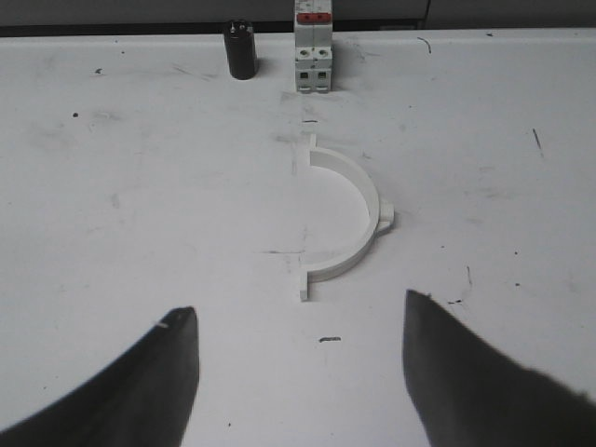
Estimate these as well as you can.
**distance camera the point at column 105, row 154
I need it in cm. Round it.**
About 43 centimeters

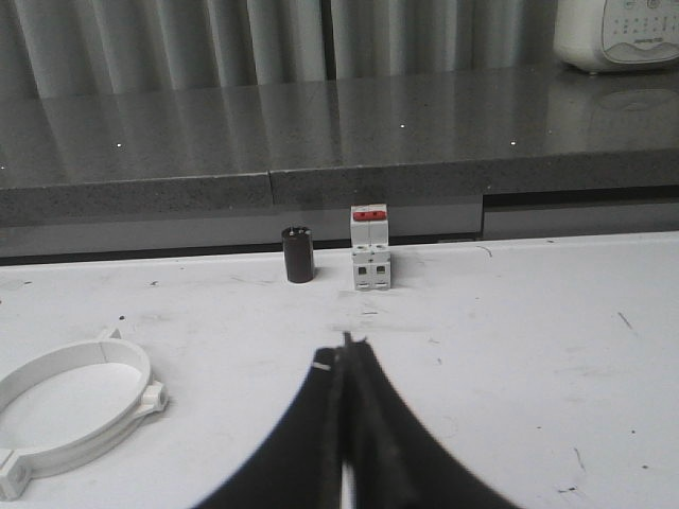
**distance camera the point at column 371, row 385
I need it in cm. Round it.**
About 9 centimeters

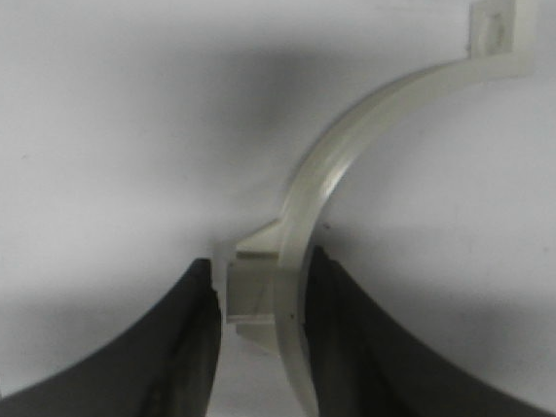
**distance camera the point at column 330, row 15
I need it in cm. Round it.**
About 13 centimeters

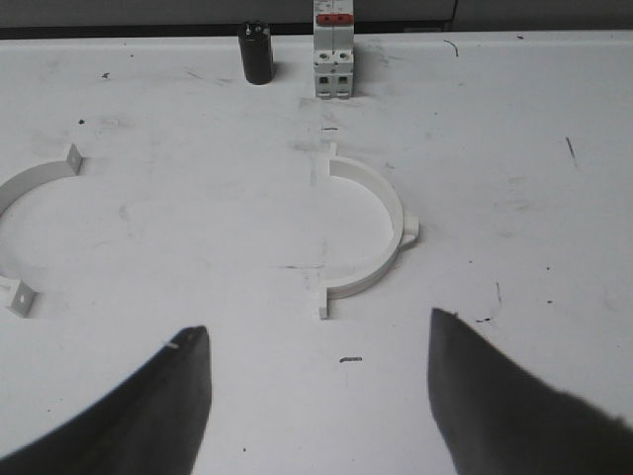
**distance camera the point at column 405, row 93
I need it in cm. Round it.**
About 47 centimeters

